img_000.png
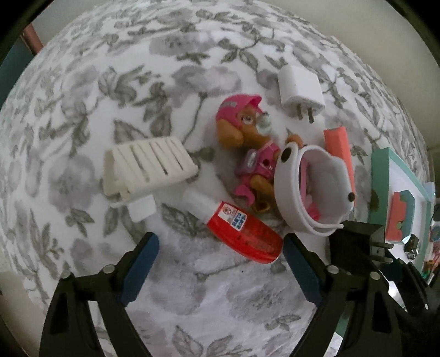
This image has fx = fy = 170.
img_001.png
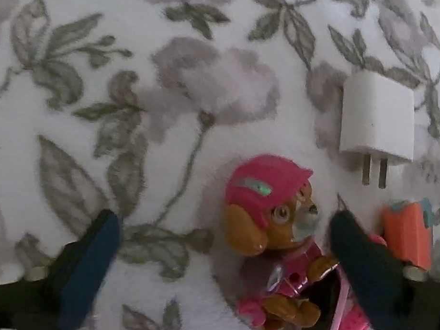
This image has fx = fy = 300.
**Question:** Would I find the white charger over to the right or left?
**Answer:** Right

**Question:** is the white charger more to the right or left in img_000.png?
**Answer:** Right

